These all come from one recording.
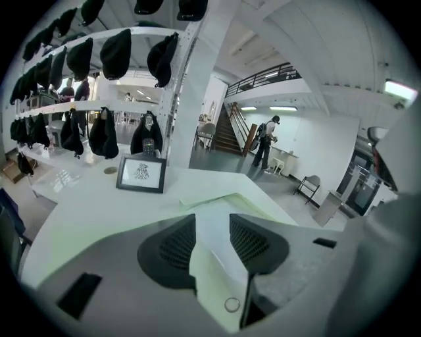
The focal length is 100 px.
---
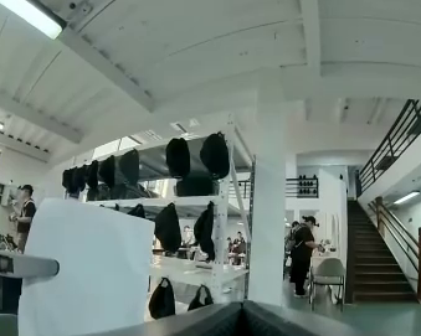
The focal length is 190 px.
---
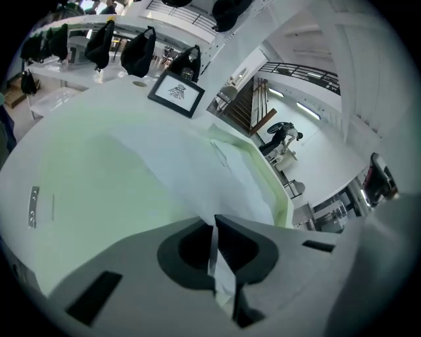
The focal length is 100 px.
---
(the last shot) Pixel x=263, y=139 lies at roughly 13 ft from the camera.
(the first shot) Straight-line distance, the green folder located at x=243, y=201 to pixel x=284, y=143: 13 ft.
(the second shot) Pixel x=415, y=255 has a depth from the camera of 6 ft.
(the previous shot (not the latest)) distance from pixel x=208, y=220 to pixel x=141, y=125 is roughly 7 ft
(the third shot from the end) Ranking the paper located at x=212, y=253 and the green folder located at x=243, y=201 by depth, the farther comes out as the green folder.
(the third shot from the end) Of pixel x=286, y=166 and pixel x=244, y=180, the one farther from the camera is pixel x=286, y=166.
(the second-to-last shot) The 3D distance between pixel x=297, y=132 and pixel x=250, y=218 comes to 20 ft.
